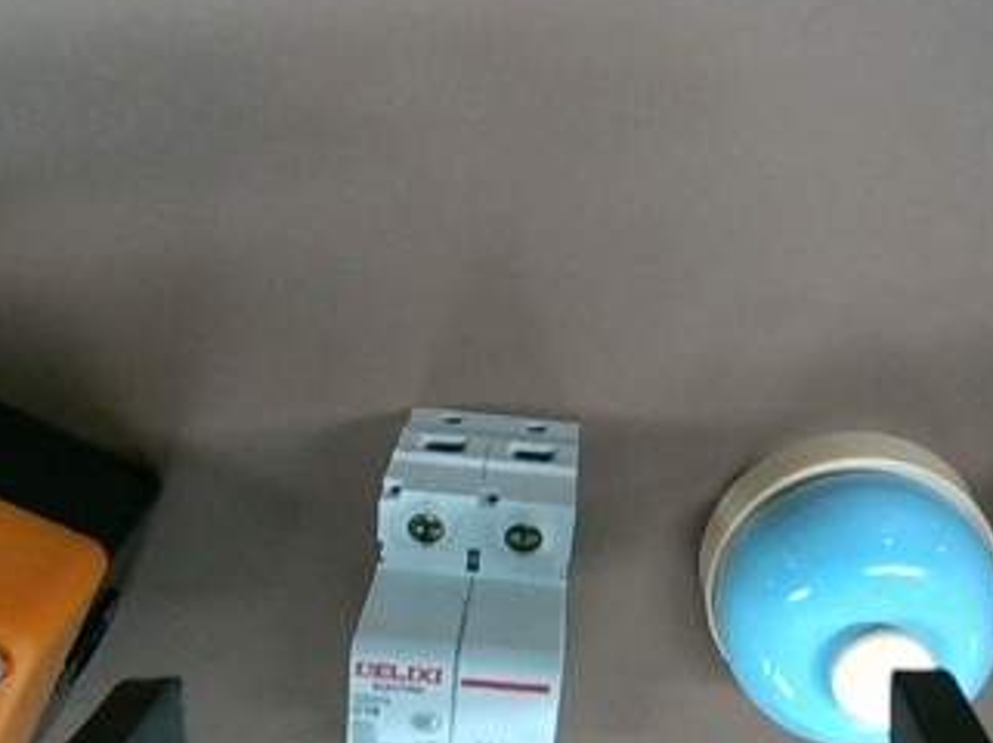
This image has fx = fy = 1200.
Operator: Rotate the picture 90 degrees clockwise. Does the blue knob end up above or below the circuit breaker?
A) above
B) below
Robot: B) below
Operator: Scanning the photo from its right edge to its left, does the centre come after or before the blue knob?
A) after
B) before
Robot: A) after
